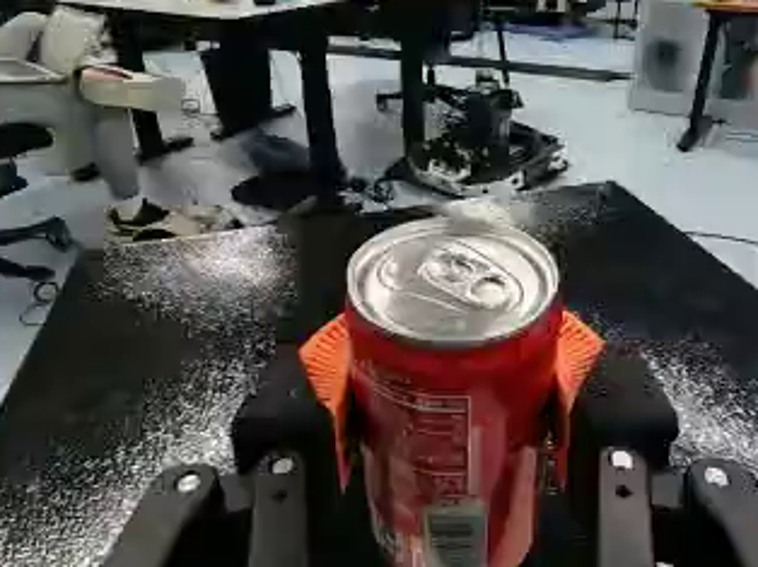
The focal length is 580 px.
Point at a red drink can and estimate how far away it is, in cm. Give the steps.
Position in the image: (450, 295)
Opposite edges: (358, 405), (544, 405)
Size in the image = 544 - 358 = 186 px
Physical size ~ 4.7 cm
Depth = focal length * physical size / size in the image = 580 * 4.7 / 186 = 14.7 cm
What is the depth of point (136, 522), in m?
0.113
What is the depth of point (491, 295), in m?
0.142
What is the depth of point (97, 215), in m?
2.229
